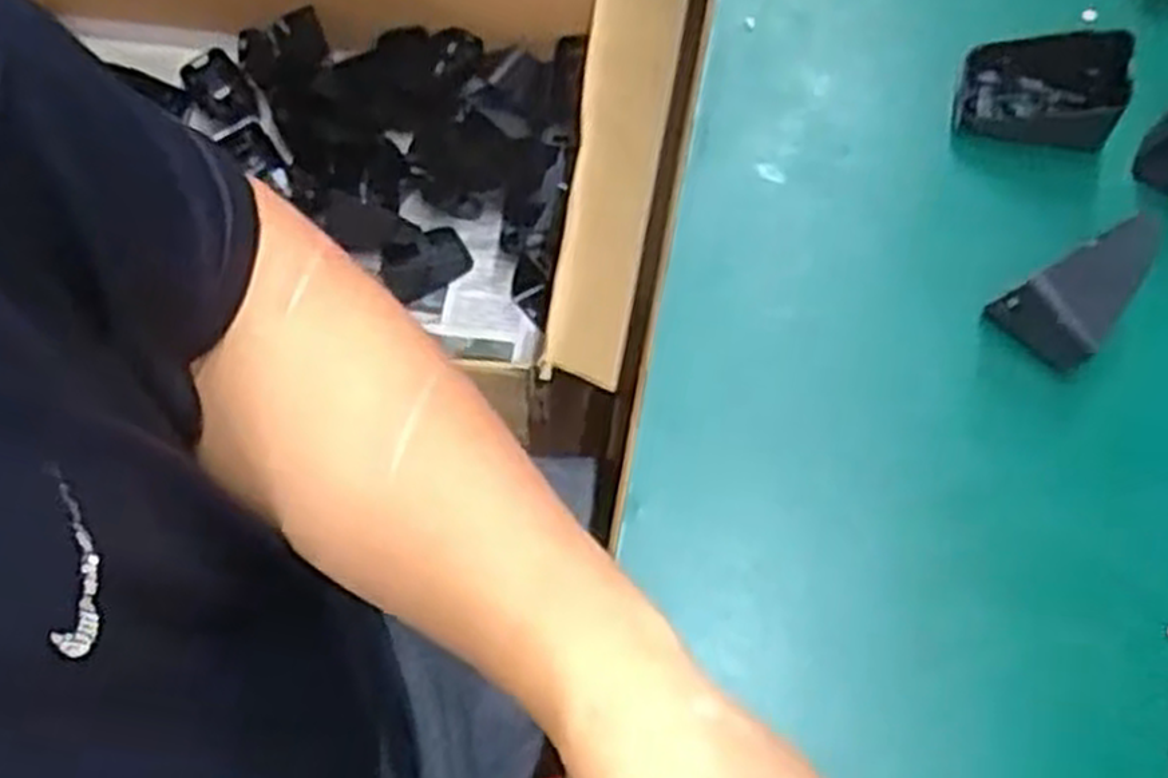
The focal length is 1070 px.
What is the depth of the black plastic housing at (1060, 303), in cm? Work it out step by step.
Edge pixels: (990, 328), (1156, 220)
Real size ≈ 8.1 cm
Size in pixels = √((1156 − 990)² + (328 − 220)²) = 198 px
Distance = focal length × real size / size in pixels = 1070 × 8.1 / 198 = 43.8 cm
